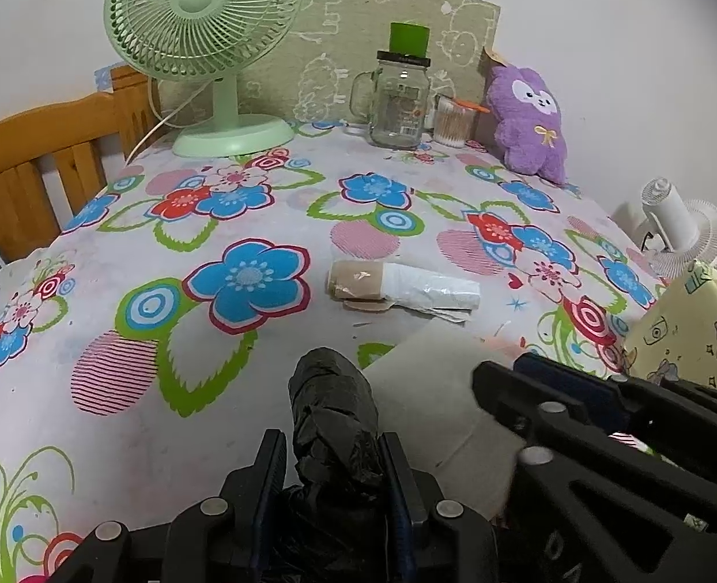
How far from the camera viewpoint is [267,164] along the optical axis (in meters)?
0.38

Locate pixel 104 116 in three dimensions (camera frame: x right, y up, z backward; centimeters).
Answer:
(-41.5, 32.3, -43.7)

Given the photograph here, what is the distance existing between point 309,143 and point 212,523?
1.545 feet

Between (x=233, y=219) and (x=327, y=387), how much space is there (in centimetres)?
21.6

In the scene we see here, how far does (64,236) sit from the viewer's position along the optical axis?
0.26 m

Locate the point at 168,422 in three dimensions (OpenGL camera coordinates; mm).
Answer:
(-89, -59, -141)

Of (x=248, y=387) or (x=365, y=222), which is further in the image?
(x=365, y=222)

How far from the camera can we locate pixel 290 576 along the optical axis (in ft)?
0.22

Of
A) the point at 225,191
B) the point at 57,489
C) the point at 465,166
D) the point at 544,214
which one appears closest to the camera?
the point at 57,489

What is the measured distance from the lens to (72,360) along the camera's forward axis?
0.16m

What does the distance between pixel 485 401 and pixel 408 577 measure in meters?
0.08

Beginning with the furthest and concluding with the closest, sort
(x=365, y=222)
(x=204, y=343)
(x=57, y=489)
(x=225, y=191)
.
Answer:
(x=225, y=191) → (x=365, y=222) → (x=204, y=343) → (x=57, y=489)

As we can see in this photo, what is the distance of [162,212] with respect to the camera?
0.943 ft

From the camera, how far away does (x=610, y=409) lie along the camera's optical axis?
0.304 feet

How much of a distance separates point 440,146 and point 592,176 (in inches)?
16.99

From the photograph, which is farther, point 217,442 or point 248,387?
point 248,387

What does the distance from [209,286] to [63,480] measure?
0.15 metres

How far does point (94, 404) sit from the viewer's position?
140 mm

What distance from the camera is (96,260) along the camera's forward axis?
8.96 inches

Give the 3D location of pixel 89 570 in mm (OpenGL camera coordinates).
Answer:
(-53, -53, -38)

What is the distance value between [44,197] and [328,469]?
32.12 inches

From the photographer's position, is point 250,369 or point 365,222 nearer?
point 250,369

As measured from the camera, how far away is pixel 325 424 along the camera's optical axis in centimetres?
9.0
